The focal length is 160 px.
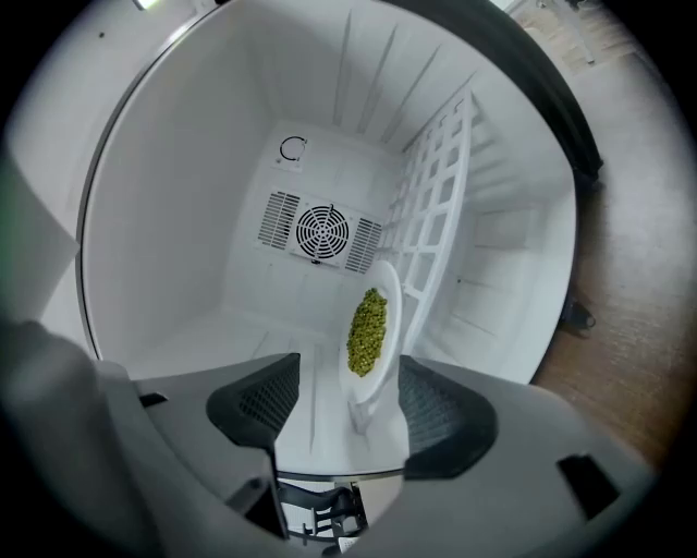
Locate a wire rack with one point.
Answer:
(435,206)

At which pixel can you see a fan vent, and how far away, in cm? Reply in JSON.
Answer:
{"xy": [319, 231], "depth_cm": 24.8}

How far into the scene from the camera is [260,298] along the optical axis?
0.254 m

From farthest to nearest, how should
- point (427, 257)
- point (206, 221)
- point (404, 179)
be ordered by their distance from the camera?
1. point (404, 179)
2. point (206, 221)
3. point (427, 257)

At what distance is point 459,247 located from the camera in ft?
0.913

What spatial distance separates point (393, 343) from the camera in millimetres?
120

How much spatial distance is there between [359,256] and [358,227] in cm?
4.9

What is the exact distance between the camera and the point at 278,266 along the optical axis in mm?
251

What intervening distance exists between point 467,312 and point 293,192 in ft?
1.122

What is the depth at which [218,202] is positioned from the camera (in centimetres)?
17.3

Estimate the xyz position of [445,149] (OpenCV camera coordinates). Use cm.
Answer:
(9.3, -12.1, 11.9)

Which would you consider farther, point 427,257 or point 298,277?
point 298,277

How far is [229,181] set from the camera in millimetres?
177

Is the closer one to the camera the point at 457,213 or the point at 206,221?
the point at 457,213

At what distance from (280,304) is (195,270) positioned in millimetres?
137

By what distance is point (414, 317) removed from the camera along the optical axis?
11.4 centimetres

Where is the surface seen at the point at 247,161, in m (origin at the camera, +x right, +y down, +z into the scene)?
(-0.150, -0.174, 0.194)

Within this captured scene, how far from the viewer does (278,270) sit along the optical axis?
0.827 ft

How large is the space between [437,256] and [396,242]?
0.088 m
